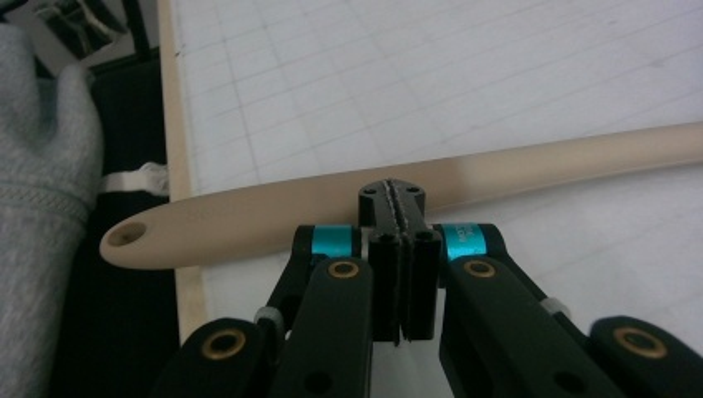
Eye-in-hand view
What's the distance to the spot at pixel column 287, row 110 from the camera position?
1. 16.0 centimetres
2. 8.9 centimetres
1
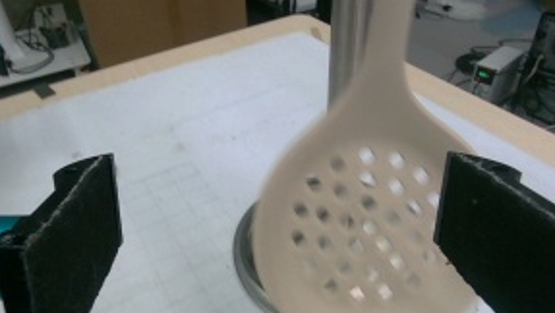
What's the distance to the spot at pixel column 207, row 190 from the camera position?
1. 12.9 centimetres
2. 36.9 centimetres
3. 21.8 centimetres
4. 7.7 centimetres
2
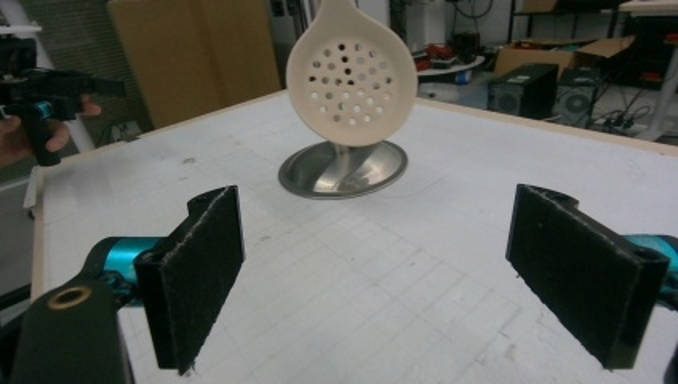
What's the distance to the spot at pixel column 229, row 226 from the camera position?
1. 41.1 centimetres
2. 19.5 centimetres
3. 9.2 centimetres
3
